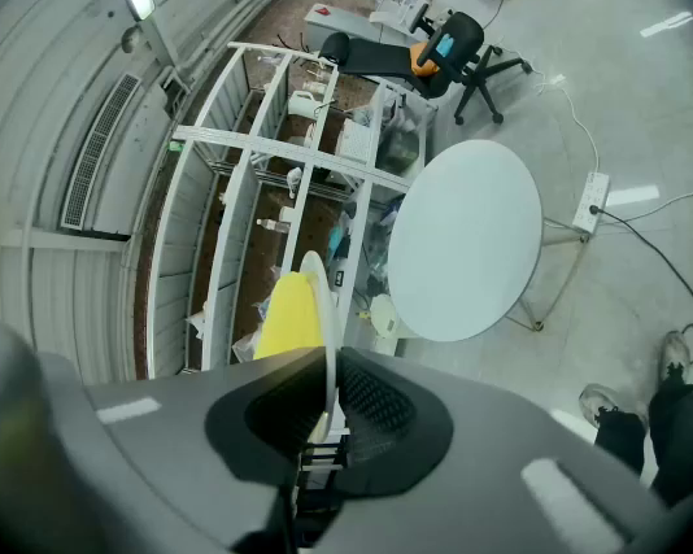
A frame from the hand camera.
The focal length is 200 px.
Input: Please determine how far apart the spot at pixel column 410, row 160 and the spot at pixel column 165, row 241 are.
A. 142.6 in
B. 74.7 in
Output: B
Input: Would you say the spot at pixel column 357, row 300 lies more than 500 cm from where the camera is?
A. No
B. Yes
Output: A
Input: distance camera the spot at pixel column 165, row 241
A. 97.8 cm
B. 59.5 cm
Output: A
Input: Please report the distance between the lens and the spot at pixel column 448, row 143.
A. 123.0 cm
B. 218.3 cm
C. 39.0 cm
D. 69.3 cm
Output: A
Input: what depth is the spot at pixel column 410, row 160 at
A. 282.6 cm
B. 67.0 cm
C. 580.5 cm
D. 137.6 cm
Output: D
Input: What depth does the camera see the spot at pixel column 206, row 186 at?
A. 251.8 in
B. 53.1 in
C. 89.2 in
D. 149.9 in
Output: B
